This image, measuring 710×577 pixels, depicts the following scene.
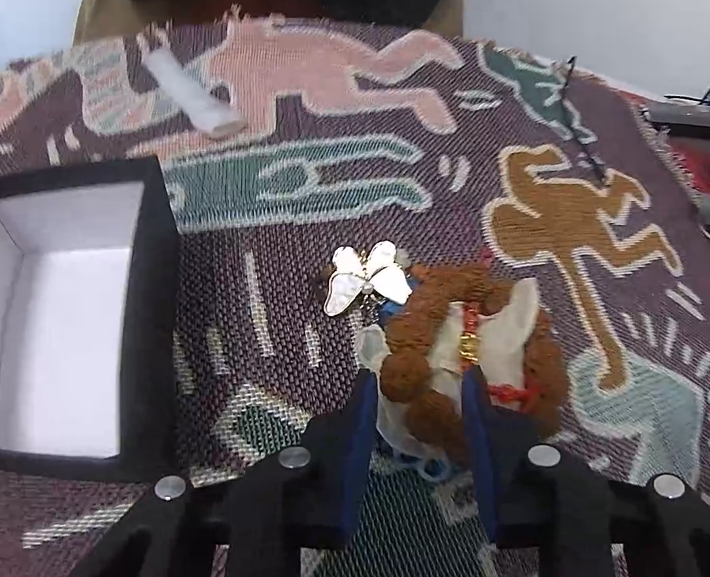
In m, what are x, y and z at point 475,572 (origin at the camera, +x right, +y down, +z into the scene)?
(0.045, 0.119, 0.139)

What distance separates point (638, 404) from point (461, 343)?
5.05 inches

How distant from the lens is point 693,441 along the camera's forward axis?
179 mm

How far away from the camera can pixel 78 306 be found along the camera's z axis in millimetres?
172

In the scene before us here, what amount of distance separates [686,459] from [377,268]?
21.1 centimetres

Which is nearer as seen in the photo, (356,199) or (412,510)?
(412,510)

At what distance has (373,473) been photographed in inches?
6.27

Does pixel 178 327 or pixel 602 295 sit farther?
pixel 602 295

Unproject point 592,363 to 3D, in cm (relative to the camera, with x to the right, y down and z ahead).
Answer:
(12.8, 4.3, 19.9)

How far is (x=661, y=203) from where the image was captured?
0.29 meters

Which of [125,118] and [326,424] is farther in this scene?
[125,118]

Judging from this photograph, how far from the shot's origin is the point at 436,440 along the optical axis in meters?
0.14

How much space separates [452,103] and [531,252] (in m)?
0.15

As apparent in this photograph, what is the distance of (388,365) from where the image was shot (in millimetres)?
149

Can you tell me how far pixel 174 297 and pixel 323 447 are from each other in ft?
0.40

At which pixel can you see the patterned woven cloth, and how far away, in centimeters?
[557,225], 24.8 centimeters

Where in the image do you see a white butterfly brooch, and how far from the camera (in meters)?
(367, 277), 0.186 meters

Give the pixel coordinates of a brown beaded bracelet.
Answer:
(420, 341)

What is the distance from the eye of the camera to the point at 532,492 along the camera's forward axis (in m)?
0.07

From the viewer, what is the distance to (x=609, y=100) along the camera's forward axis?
360 mm
